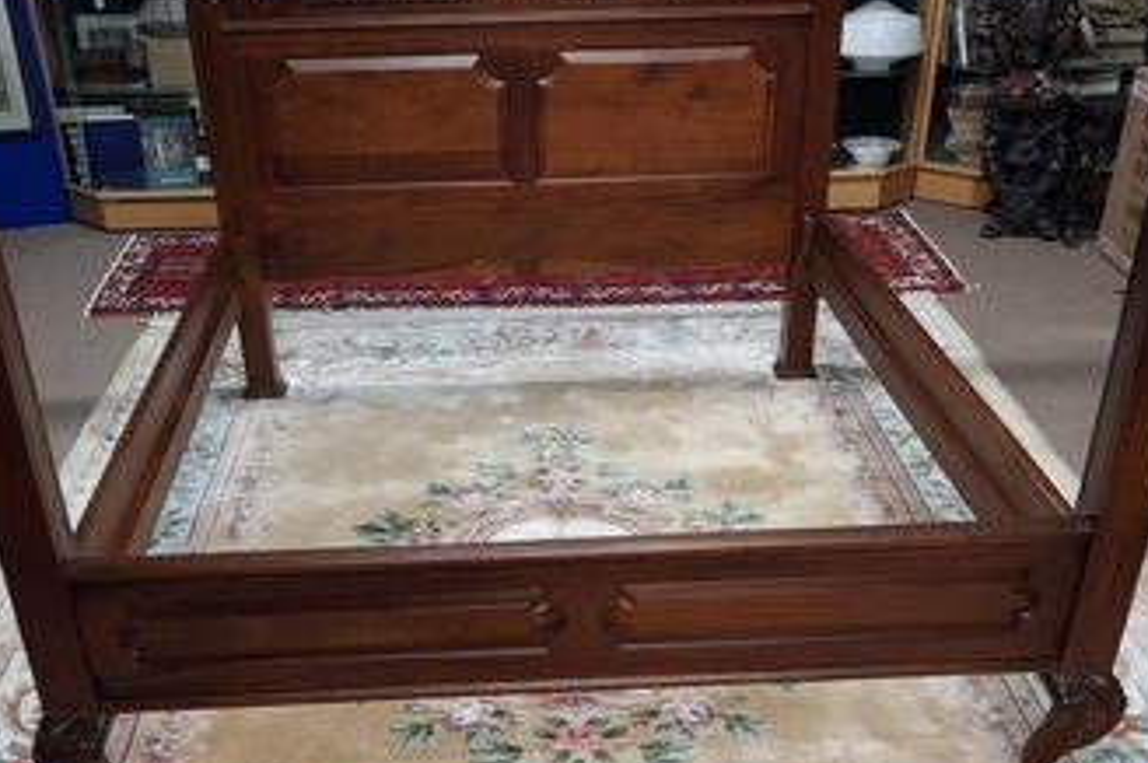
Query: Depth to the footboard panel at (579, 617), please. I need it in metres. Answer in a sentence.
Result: It's 2.71 m away.
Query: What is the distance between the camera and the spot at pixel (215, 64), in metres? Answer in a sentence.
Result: It's roughly 3.87 m from the lens.
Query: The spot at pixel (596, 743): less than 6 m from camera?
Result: Yes
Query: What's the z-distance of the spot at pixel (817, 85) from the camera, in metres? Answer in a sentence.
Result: The camera is 3.98 m from the spot at pixel (817, 85).
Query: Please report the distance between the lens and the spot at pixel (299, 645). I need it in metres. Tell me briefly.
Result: Looks like 2.72 m.
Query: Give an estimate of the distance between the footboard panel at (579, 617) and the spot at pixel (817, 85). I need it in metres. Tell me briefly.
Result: About 1.77 m, straight-line.
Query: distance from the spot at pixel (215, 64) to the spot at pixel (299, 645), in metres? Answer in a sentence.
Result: The distance is about 1.68 m.
